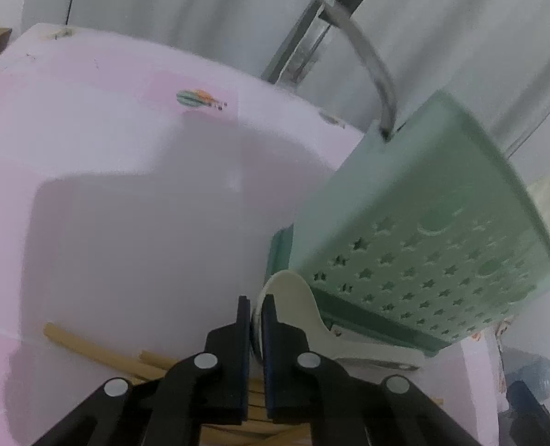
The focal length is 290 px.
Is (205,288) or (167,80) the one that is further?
(167,80)

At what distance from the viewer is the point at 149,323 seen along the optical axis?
112 mm

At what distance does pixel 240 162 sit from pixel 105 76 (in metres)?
0.15

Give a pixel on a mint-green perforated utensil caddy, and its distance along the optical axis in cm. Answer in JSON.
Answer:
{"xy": [427, 222], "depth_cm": 10.6}

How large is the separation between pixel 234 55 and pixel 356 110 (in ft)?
1.65

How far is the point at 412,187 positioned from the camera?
0.315ft

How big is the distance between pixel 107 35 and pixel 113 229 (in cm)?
30.0

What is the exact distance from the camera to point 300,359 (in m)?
0.08

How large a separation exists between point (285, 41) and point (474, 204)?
3.014ft

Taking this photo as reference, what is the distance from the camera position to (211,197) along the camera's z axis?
0.18m

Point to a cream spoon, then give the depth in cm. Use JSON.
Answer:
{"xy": [297, 301], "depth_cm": 14.0}

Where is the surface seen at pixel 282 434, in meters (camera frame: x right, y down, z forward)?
(0.006, 0.099, 0.108)

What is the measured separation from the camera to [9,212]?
0.10 meters

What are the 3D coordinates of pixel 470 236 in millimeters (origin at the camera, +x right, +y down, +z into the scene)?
(90, 5, 108)

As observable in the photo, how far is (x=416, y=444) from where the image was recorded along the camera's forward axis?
1.84 inches

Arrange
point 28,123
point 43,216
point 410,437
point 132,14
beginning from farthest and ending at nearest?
point 132,14
point 28,123
point 43,216
point 410,437

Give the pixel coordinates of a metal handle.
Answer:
(367, 50)

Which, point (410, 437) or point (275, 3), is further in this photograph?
point (275, 3)

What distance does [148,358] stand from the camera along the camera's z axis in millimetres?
102

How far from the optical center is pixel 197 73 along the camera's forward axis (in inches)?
11.08
